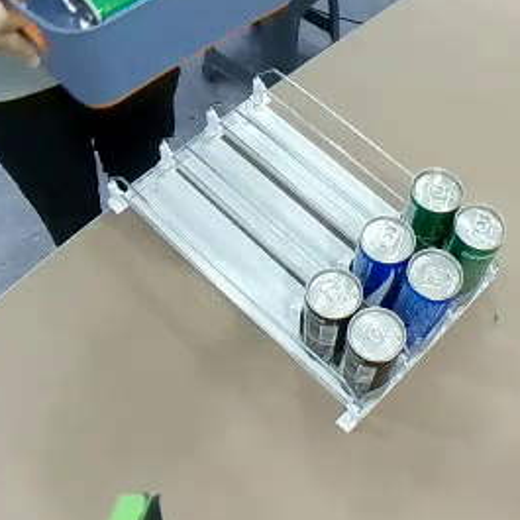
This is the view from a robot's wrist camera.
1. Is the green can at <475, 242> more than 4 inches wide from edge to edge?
No.
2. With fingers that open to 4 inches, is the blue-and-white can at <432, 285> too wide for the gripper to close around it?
No.
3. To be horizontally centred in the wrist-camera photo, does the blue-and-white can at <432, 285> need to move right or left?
left
